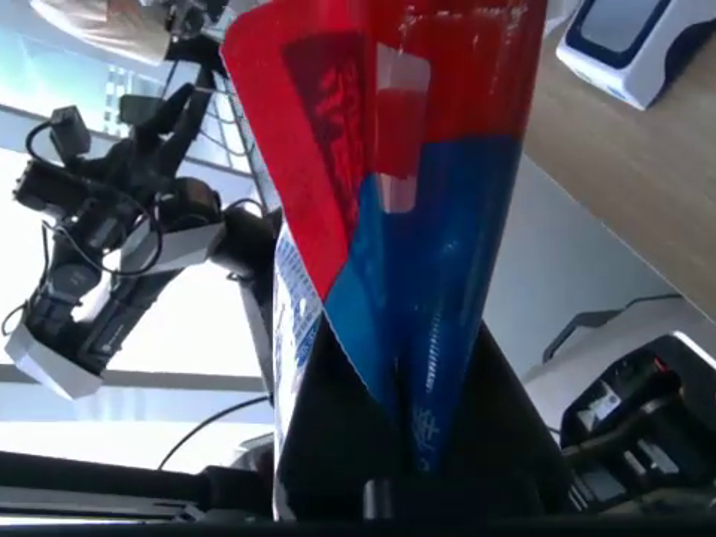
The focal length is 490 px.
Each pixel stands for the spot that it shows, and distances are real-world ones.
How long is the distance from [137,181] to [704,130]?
0.604m

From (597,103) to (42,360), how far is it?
2.529 ft

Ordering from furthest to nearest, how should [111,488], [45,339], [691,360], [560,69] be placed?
[691,360] → [45,339] → [560,69] → [111,488]

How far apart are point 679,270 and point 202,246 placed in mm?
539

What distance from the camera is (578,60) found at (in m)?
0.458

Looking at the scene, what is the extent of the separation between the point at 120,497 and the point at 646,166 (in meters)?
0.535

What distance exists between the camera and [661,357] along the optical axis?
1.004m

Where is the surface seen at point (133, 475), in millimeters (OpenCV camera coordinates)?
(-186, 171, 395)

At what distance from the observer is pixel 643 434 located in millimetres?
988

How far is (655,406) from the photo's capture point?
996 millimetres

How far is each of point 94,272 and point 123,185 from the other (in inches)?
4.95

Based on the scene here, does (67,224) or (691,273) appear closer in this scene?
(691,273)

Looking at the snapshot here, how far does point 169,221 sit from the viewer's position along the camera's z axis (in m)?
0.632

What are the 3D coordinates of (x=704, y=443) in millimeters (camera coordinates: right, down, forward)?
(649, 328, 919)

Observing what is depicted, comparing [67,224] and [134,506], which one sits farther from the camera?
[67,224]

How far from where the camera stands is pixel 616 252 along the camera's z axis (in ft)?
3.953

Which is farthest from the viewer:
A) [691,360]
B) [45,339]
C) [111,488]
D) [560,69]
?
[691,360]

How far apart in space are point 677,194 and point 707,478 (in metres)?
0.750

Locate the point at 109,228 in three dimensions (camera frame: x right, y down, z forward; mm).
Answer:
(-317, -51, 607)

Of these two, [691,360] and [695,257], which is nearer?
[695,257]

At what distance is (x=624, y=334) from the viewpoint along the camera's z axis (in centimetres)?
108.1

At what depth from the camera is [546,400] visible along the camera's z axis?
1185 millimetres

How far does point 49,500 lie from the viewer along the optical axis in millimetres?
347
